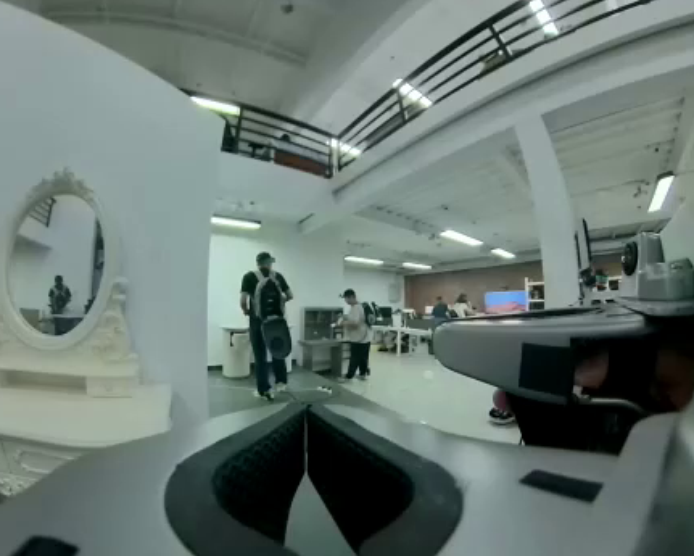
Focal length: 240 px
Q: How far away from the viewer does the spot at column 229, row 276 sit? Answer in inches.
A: The spot at column 229, row 276 sits about 126.5 in away.
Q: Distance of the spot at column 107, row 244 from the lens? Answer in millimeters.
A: Looks like 640 mm.
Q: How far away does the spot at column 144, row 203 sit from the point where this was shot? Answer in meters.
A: Somewhere near 0.744 m.
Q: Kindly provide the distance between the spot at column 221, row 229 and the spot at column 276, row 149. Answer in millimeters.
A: Roughly 1382 mm.
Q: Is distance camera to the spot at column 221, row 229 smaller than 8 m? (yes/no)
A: Yes.
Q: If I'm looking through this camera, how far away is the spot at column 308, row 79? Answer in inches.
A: That's 150.8 in.
